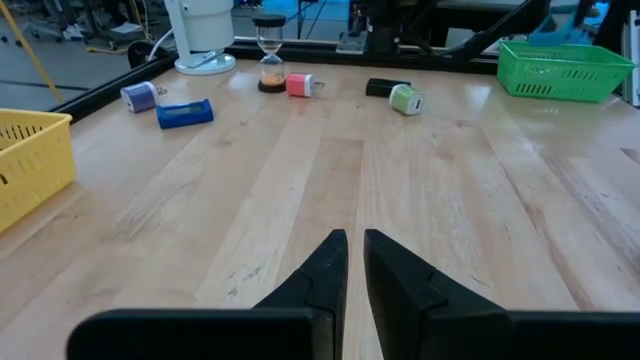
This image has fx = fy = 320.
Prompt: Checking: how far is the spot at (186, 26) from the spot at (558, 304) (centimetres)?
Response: 56.3

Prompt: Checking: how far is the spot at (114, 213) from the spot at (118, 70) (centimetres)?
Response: 338.8

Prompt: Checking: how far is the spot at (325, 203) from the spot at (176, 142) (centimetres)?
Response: 19.2

